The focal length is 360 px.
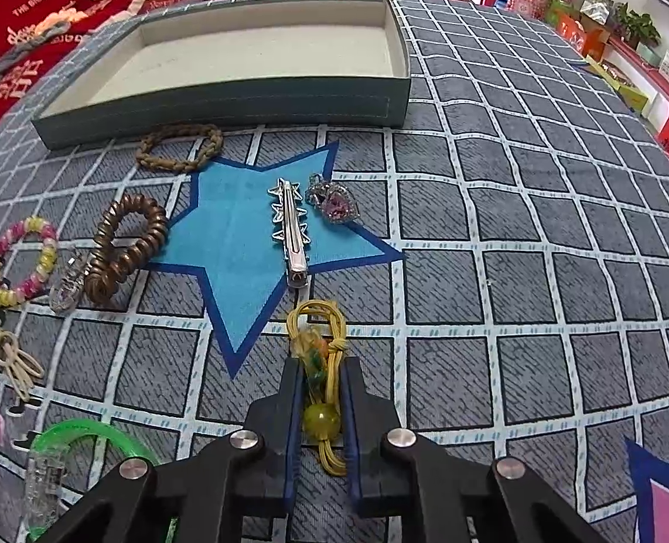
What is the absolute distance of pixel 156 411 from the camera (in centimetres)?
12.1

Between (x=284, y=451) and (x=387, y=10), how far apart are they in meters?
0.382

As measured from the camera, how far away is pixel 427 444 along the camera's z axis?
0.075 meters

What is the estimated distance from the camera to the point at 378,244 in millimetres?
164

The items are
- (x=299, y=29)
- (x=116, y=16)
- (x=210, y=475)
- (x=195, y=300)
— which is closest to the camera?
(x=210, y=475)

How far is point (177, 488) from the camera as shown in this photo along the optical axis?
0.062 meters

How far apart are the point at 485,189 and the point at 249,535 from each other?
0.196m

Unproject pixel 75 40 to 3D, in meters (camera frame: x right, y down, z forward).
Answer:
(-0.863, -0.800, 0.792)

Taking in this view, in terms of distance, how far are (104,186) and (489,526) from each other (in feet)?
0.806

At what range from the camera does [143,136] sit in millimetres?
217

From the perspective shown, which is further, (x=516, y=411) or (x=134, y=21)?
(x=134, y=21)

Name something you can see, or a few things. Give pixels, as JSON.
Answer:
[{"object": "yellow hair tie", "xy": [320, 378]}]

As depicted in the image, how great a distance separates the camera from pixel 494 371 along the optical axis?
0.425 ft

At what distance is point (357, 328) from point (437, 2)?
19.74 inches

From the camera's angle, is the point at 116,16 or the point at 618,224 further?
the point at 116,16

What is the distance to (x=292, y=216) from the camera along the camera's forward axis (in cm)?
16.3

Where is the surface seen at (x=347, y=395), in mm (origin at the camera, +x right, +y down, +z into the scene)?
(4, 35, 98)

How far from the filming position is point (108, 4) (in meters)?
1.005
